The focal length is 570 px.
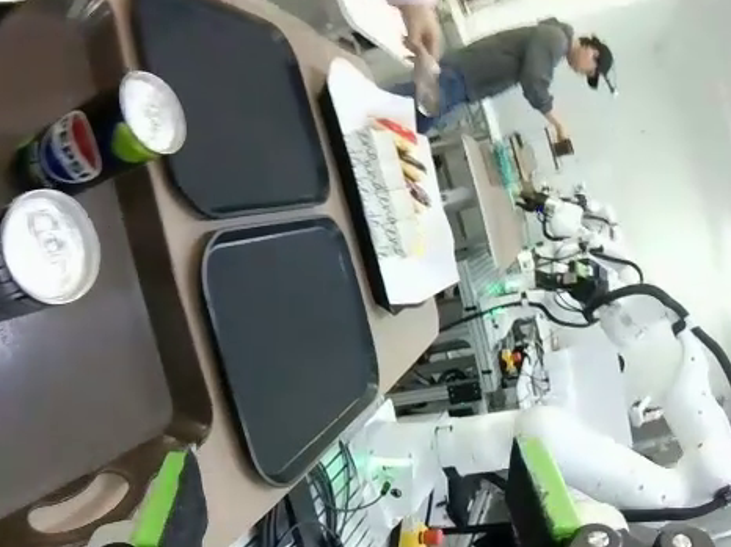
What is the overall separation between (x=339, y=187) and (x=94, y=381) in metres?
0.55

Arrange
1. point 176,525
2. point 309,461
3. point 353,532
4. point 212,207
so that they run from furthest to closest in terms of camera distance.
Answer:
point 353,532
point 309,461
point 212,207
point 176,525

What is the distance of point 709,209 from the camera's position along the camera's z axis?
10.185ft

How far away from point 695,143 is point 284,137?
10.618 feet

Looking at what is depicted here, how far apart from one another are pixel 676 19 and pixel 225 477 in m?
3.60

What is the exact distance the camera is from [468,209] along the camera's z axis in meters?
2.46

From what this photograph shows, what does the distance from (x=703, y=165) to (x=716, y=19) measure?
91.4 centimetres

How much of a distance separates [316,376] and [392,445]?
0.48m

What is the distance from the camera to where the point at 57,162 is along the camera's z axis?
11.77 inches

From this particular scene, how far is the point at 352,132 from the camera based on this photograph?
0.87 m

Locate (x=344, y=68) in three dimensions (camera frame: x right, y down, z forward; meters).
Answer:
(-0.031, -0.341, 0.903)

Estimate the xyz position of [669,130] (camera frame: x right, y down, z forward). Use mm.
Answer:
(1884, -868, 3094)

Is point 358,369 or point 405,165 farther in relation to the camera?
point 405,165

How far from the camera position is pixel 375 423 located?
3.634 ft

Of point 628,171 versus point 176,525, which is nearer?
point 176,525

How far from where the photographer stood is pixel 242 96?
63.3cm

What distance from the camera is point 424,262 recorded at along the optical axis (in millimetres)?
1048

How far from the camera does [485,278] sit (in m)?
2.54

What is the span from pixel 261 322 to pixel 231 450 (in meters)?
0.14

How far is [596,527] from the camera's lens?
0.09 m

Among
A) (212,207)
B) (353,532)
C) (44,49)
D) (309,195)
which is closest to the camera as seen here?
(44,49)

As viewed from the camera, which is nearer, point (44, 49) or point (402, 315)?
point (44, 49)

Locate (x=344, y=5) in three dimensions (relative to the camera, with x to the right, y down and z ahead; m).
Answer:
(-0.039, -0.621, 1.219)
